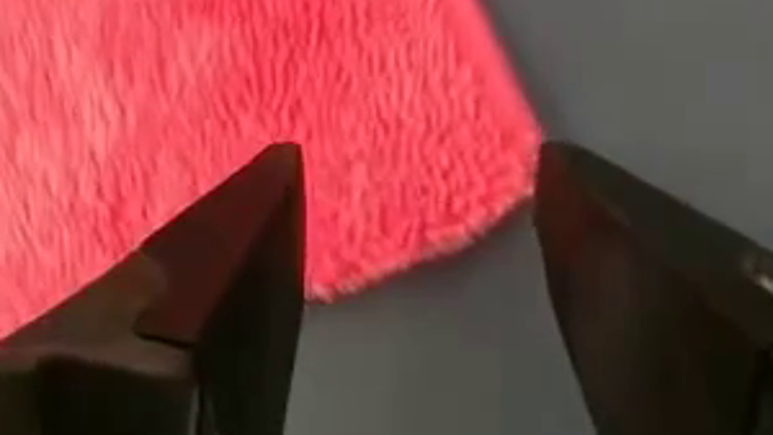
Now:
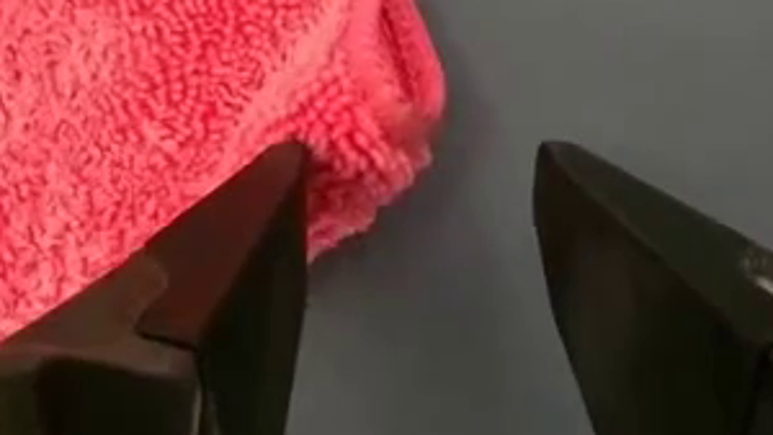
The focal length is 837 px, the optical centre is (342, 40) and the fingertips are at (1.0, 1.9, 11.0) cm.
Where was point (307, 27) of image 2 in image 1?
[384, 32]
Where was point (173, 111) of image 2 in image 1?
[265, 106]
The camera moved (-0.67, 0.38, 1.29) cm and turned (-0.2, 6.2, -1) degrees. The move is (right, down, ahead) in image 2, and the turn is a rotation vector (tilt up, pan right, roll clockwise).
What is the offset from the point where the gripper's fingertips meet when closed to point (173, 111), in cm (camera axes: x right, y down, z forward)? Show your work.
Same point in image 1: (265, 106)
Lens distortion: small
Corrected for the turn = (265, 106) rotated by (0.2, -6.2, 1) degrees = (171, 102)
Parallax in y = 102 - 111 = -9 px, too small to triangulate
Depth ≈ 13.5 cm
Right of the camera = (x - centre x) · depth / focal length = (173 - 342) · 13.5 / 837 = -2.7 cm
Down from the camera = (y - centre y) · depth / focal length = (111 - 40) · 13.5 / 837 = 1.1 cm
From the fingertips = (right, down, depth) - fingertips = (-2.7, 1.1, 13.5) - (1.0, 1.9, 11.0) = (-3.7, -0.8, 2.5) cm
If I closed now, would that point be between the fingertips? no
